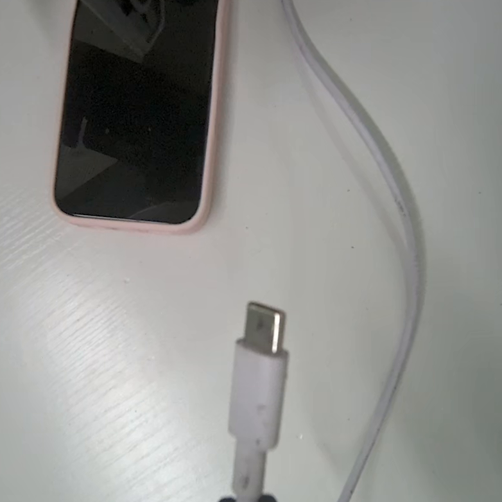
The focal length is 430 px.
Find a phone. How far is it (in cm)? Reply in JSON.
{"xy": [138, 133], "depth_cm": 21.0}
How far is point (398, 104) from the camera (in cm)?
20.6
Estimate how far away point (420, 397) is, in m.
0.195
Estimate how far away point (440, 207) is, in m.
0.201
